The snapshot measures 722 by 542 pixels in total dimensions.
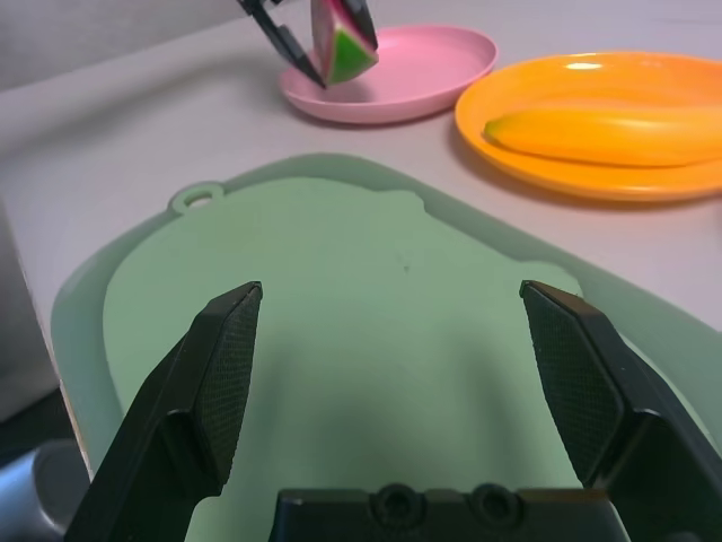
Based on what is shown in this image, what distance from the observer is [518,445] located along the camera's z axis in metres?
0.162

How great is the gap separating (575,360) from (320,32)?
1.091ft

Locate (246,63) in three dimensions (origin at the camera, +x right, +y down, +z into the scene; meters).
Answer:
(-0.129, -0.246, 0.526)

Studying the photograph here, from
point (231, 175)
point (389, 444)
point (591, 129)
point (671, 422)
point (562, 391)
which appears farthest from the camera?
point (231, 175)

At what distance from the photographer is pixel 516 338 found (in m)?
0.194

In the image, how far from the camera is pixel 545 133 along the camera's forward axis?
26.2 centimetres

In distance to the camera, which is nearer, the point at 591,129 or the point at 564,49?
the point at 591,129

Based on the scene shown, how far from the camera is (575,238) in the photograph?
0.765 ft

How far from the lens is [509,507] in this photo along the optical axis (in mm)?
62

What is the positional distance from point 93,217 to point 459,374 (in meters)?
0.276

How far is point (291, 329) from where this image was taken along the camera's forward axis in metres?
0.212

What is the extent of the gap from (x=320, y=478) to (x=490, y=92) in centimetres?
30.0

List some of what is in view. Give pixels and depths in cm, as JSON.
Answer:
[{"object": "green mat", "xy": [337, 261], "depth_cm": 24.3}]

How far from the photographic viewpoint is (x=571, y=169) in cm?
25.8

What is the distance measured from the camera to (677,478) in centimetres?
7.0

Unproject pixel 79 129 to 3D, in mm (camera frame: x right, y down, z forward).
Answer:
(-279, -143, 446)

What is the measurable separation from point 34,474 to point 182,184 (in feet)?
0.762

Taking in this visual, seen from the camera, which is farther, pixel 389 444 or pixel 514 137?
pixel 514 137
